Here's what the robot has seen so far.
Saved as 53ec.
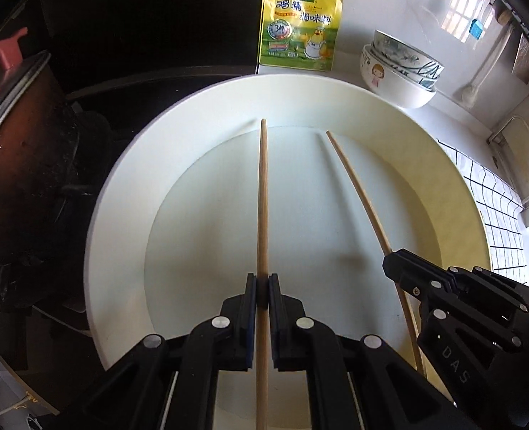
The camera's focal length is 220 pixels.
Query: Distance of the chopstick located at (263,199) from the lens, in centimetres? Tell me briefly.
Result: About 15.2 centimetres.
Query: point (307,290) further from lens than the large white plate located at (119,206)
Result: Yes
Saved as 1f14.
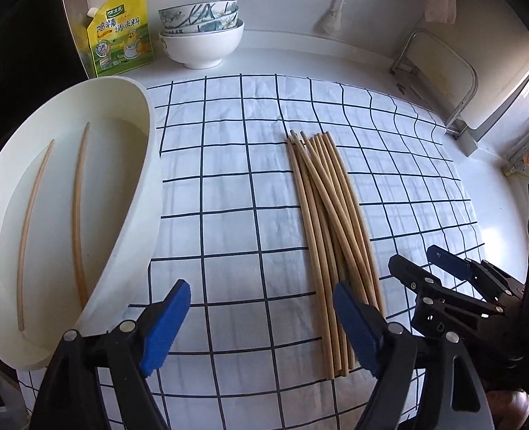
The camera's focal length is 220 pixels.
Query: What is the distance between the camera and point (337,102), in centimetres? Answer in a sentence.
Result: It's roughly 26.6 centimetres from the lens.
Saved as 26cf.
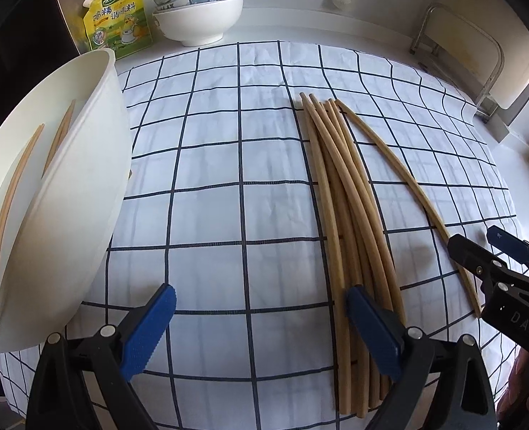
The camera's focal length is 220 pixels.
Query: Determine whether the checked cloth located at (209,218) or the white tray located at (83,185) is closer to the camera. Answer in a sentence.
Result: The white tray is nearer the lens.
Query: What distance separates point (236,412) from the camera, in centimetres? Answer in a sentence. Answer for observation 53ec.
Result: It's about 9.8 centimetres away.
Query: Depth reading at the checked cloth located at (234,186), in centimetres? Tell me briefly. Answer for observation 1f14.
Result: About 19.9 centimetres from the camera.
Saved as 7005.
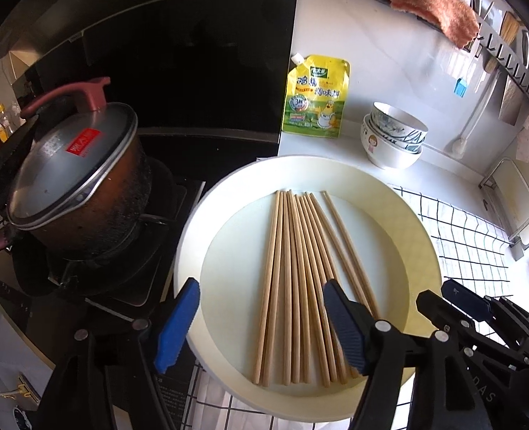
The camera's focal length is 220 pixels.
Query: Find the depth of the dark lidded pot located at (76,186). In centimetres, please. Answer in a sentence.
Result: The dark lidded pot located at (76,186) sits about 12.4 centimetres away.
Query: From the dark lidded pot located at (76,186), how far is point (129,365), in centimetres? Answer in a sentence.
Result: They're about 14.7 centimetres apart.
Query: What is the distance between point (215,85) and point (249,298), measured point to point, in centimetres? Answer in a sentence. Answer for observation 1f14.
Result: It comes to 25.5 centimetres.
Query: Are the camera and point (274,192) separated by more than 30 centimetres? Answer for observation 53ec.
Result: No
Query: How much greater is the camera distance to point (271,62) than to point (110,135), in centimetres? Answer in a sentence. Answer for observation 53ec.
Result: It's 13.6 centimetres deeper.
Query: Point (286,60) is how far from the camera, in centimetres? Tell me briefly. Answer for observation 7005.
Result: Looks like 28.6 centimetres.
